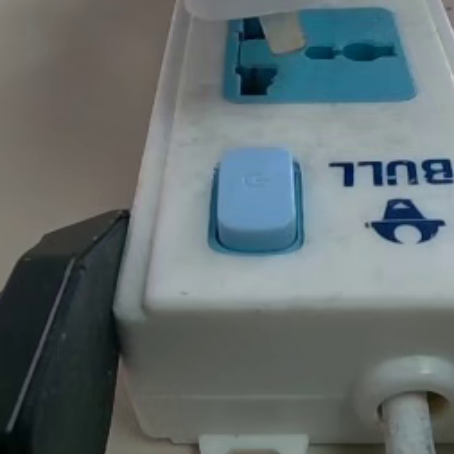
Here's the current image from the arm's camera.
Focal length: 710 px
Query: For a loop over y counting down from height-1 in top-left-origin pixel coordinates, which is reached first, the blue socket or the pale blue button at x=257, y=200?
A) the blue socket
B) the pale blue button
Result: B) the pale blue button
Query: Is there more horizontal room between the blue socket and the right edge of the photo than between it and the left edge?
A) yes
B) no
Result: B) no
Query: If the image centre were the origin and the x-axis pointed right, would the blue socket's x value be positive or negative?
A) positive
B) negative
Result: A) positive
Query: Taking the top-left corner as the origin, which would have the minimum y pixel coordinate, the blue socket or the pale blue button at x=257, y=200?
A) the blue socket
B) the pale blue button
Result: A) the blue socket
